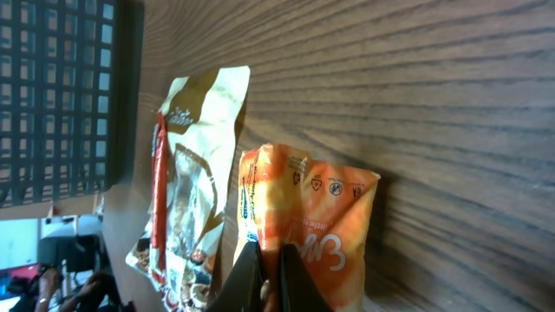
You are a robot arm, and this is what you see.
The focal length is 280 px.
- the surface at column 532, row 39 depth (from camera) (inches): 3
- the surface at column 387, row 120 depth (from camera) (inches): 5
- closest between the surface at column 416, row 107 and the surface at column 539, row 33: surface at column 539, row 33
- the surface at column 336, row 29 camera distance (inches): 6
- the surface at column 179, row 107 → the surface at column 213, row 242 length (inches): 5
- measured depth of the surface at column 179, row 107 (inches): 11
- the surface at column 213, row 242 depth (from camera) (inches): 9
- straight-line distance the surface at column 539, row 33 to the surface at column 336, row 29 (inches): 3
